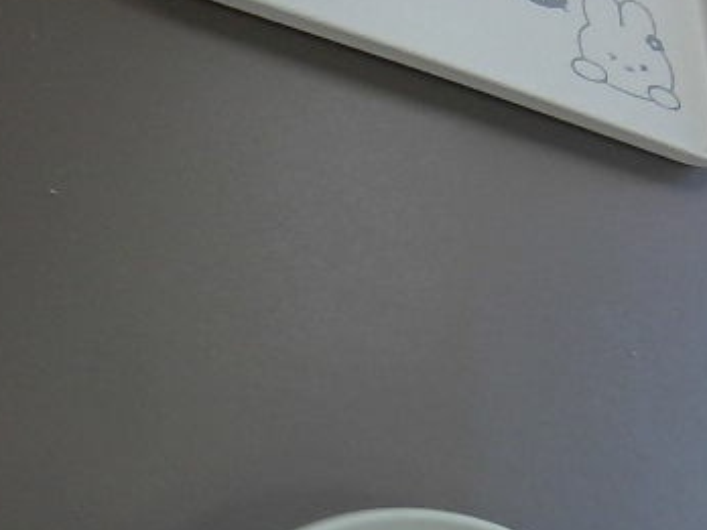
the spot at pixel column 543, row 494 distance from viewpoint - 34.4 cm
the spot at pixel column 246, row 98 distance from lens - 37.2 cm
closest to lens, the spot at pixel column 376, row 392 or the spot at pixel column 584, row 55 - the spot at pixel column 376, row 392
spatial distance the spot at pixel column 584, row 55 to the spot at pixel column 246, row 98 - 16.5 cm
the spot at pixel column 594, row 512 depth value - 34.6 cm
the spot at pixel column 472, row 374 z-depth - 35.8 cm
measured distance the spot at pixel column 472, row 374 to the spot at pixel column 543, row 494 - 5.1 cm
